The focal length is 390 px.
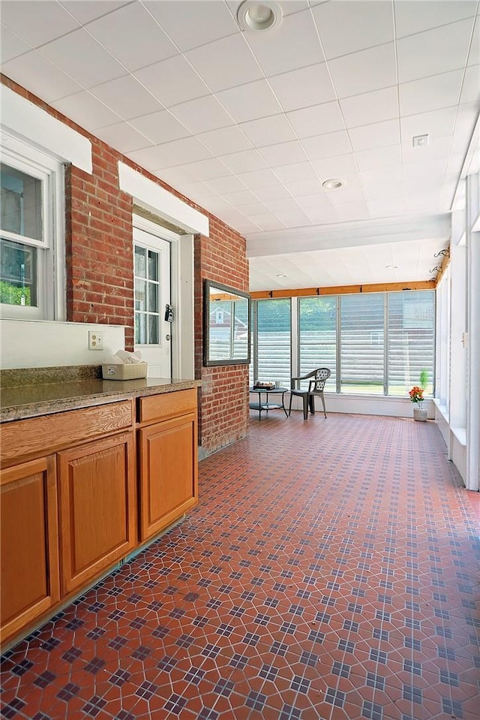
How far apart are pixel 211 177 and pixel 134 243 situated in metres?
0.91

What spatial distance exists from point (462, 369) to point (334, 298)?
173 inches

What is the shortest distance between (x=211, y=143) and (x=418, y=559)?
301 cm

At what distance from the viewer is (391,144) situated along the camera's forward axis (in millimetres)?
2836

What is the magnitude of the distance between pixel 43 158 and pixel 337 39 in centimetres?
176

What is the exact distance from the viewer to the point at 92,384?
7.22 ft

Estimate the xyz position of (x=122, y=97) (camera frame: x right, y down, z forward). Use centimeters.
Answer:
(-69, -154, 229)

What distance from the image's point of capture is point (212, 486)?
11.0ft

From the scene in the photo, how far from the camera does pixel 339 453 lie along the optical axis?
447 centimetres

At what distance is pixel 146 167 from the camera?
321 centimetres

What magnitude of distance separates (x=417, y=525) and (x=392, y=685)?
1.41 m

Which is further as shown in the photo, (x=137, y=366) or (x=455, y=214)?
(x=455, y=214)

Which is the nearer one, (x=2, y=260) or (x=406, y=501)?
(x=2, y=260)

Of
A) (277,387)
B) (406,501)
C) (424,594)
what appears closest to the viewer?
(424,594)

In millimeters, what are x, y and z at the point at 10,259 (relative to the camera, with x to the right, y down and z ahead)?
(-1323, -580, 2252)

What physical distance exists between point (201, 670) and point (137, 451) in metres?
1.00

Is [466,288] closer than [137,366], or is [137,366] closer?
[137,366]

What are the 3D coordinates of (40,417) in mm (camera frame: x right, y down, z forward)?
(-757, 216, 1478)

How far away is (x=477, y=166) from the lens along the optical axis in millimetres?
3074

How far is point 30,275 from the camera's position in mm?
2389

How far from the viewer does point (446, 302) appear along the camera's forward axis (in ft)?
19.9

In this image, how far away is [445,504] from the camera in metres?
2.97

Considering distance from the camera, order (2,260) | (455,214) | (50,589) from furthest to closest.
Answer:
(455,214), (2,260), (50,589)
